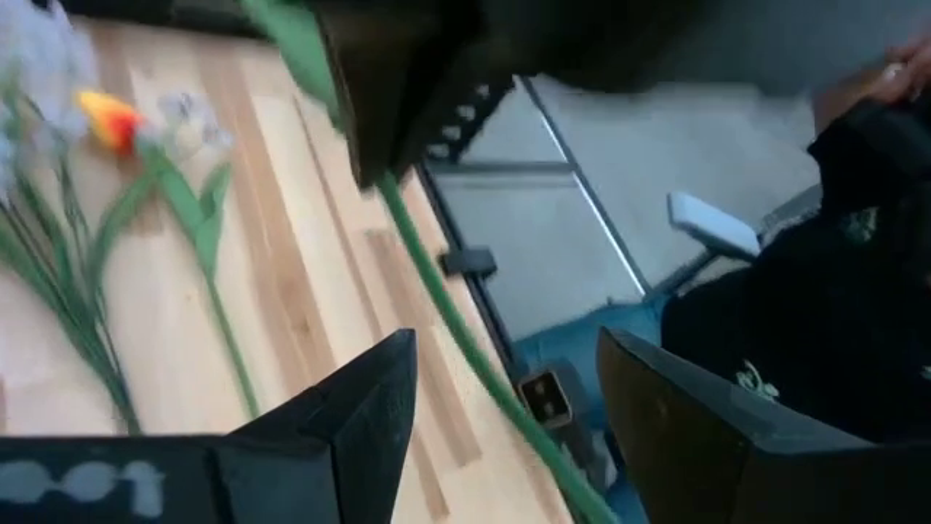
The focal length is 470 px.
Does the green stem at column 234, row 351 lie left or right of the jaws?

Left.

Tell me how much farther the gripper must advance to line up with the green stem at column 234, row 351. Give it in centimeters.

18.2 centimeters.

on the wrist cam picture how far up or down is the green stem at column 234, row 351 from where the fingers aim
Give it in centimeters.

Down 10.7 centimeters.

